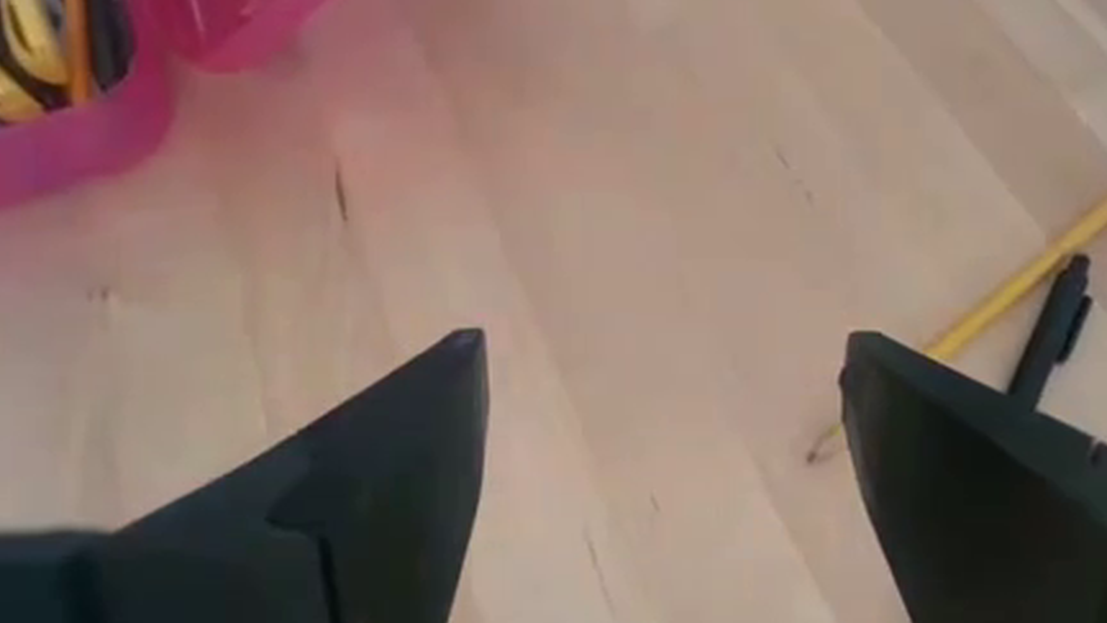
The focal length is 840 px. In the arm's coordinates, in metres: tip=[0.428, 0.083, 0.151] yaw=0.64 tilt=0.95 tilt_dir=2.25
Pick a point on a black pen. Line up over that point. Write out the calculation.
Black pen: at (1046, 326)
Going straight down, the gripper lands at: (650, 602)
Gap right in the image ≈ 0.137 m
Gap up in the image ≈ 0.086 m
Image right, in the arm's axes = (cos(yaw), sin(yaw)) = (cos(0.64), sin(0.64)) = (0.802, 0.597)
Image up, in the arm's axes = (-sin(yaw), cos(yaw)) = (-0.597, 0.802)
Move = gap right · image right + gap up · image up = 0.137 · (0.802, 0.597) + 0.086 · (-0.597, 0.802) = (0.059, 0.151) m
Target = tip + move = (0.428, 0.083) + (0.059, 0.151) = (0.487, 0.234) m
Distance to move = √(0.059² + 0.151²) = 0.162 m
Lined up already (within 0.02 m)? 0.162 ≥ 0.02, so no
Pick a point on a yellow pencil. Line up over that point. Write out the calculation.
Yellow pencil: at (1005, 293)
Going straight down, the gripper lands at: (650, 602)
Gap right in the image ≈ 0.126 m
Gap up in the image ≈ 0.099 m
Image right, in the arm's axes = (cos(yaw), sin(yaw)) = (cos(0.64), sin(0.64)) = (0.802, 0.597)
Image up, in the arm's axes = (-sin(yaw), cos(yaw)) = (-0.597, 0.802)
Move = gap right · image right + gap up · image up = 0.126 · (0.802, 0.597) + 0.099 · (-0.597, 0.802) = (0.042, 0.155) m
Target = tip + move = (0.428, 0.083) + (0.042, 0.155) = (0.470, 0.238) m
Distance to move = √(0.042² + 0.155²) = 0.161 m
Lined up already (within 0.02 m)? 0.161 ≥ 0.02, so no
